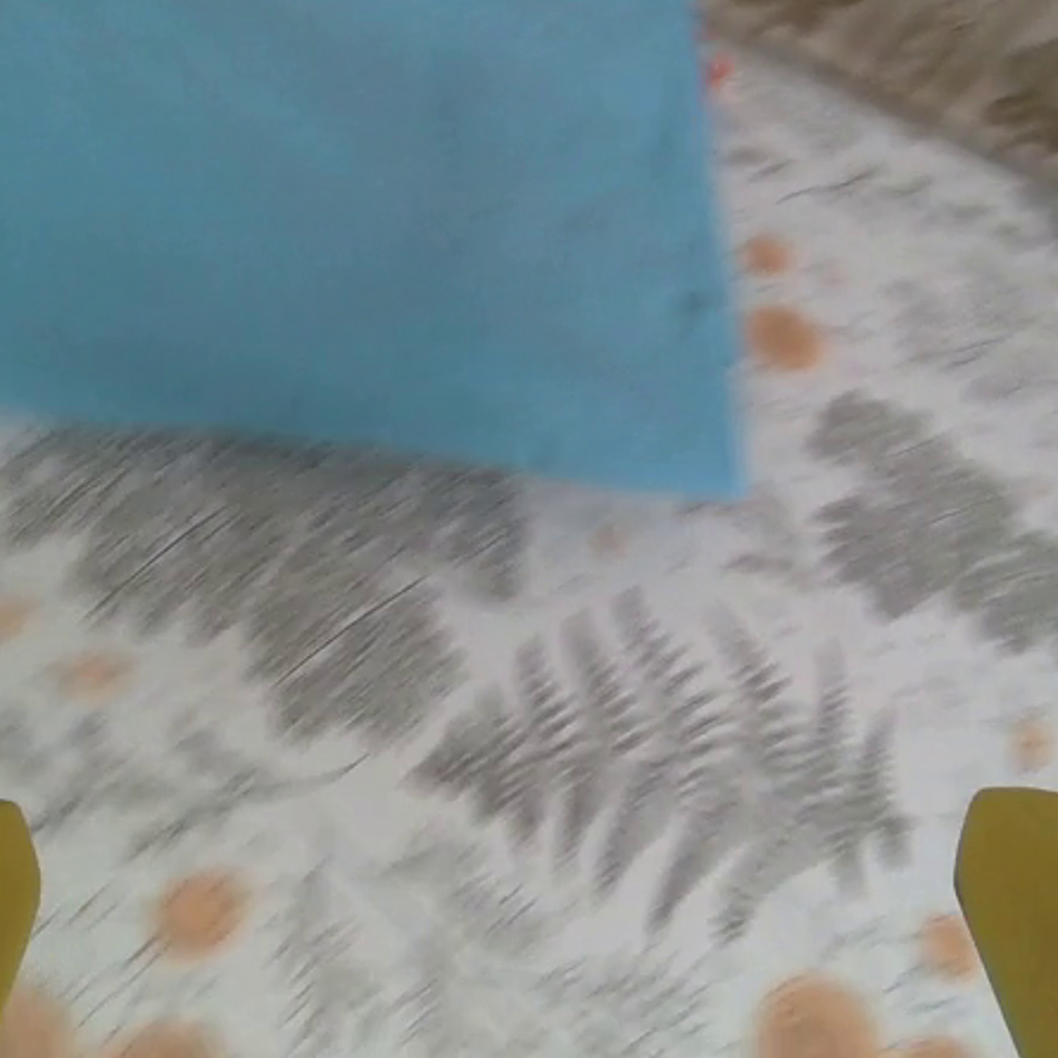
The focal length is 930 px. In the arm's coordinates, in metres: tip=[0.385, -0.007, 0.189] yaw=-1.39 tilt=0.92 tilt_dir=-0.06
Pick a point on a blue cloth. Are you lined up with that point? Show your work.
Blue cloth: at (281, 181)
Going straight down, the gripper lands at: (304, 895)
Offset right in the picture ≈ -0.025 m
Offset up in the picture ≈ 0.196 m
Picture right, in the arm's axes = (cos(yaw), sin(yaw)) = (cos(-1.39), sin(-1.39)) = (0.180, -0.984)
Picture up, in the arm's axes = (-sin(yaw), cos(yaw)) = (0.984, 0.180)
Move = offset right * picture right + offset up * picture up = -0.025 * (0.180, -0.984) + 0.196 * (0.984, 0.180) = (0.188, 0.060) m
Goal = tip + move = (0.385, -0.007) + (0.188, 0.060) = (0.573, 0.053) m
Distance to move = sqrt(0.188^2 + 0.060^2) = 0.197 m
Lined up (within 0.02 m)? 0.197 >= 0.02, so no
